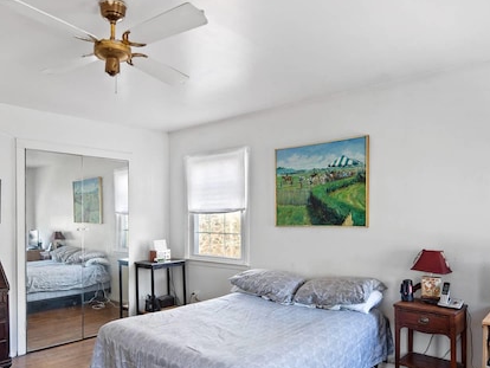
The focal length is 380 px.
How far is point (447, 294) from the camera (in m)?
2.867
